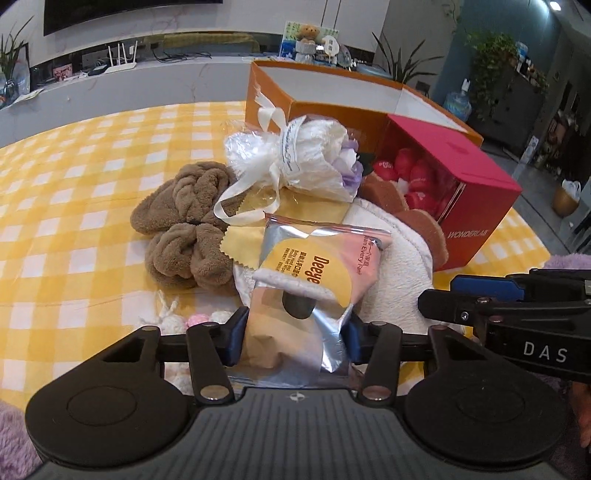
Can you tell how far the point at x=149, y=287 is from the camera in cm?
19.7 centimeters
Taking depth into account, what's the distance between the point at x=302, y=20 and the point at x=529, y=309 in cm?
204.5 centimeters
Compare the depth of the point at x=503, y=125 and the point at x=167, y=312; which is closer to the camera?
the point at x=167, y=312
